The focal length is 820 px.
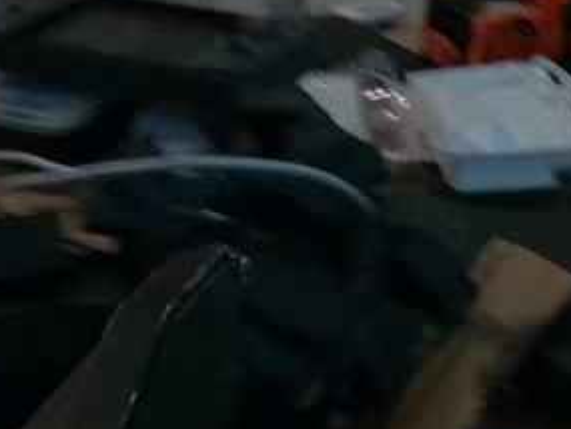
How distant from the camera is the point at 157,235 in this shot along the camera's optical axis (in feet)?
0.84

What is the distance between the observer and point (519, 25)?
0.54 metres

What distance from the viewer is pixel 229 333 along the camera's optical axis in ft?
0.34

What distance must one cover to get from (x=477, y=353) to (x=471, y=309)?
0.02 m

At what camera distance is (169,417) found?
0.279 feet

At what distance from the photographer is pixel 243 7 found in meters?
0.56

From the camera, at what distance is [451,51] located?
56.6 cm

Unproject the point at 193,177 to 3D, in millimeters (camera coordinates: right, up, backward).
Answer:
(-28, 12, -266)

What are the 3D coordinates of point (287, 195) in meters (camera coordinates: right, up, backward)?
(0.001, 0.006, -0.271)

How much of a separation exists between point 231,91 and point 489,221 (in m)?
0.15

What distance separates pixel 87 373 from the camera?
0.08 metres

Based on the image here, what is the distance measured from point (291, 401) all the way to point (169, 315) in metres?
0.17

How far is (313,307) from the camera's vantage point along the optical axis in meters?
0.25

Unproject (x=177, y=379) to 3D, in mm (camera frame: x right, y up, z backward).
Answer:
(-11, -17, -87)

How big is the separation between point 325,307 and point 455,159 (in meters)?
0.14

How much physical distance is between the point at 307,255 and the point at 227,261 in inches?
6.64

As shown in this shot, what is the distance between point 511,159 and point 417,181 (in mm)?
50

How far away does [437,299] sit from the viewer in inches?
11.06
